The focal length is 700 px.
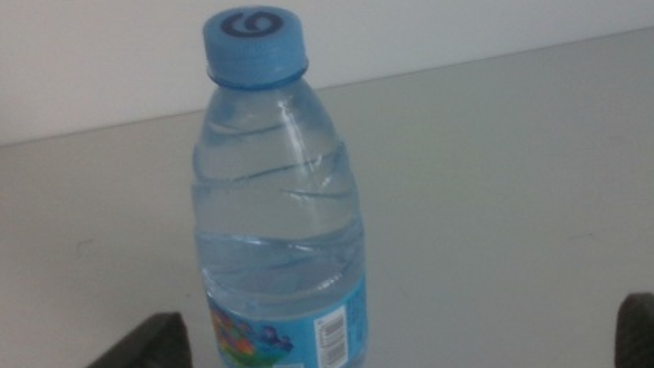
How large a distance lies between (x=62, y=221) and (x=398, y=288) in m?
0.202

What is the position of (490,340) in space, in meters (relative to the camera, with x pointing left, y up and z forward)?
(-0.079, -0.076, 0.334)

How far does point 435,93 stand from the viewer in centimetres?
53.3

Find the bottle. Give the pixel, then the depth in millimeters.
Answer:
[279, 220], 252 millimeters

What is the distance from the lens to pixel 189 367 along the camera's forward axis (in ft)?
0.395

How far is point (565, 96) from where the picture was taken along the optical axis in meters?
0.522

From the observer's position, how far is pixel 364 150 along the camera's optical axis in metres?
0.474

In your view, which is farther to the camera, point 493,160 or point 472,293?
point 493,160

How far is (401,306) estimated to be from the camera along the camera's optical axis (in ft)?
1.165

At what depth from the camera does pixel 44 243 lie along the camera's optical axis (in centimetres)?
41.0

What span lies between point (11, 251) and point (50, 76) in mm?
121

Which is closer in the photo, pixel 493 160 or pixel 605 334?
pixel 605 334

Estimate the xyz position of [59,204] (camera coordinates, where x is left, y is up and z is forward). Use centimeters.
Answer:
(16.0, -1.2, 43.9)

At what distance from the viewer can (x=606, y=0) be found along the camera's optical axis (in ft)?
1.825

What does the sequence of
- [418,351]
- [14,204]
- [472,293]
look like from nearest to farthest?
[418,351] → [472,293] → [14,204]

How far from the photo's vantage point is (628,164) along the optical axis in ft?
1.467

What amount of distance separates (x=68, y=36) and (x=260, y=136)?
10.41 inches

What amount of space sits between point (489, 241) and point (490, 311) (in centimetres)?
5.5
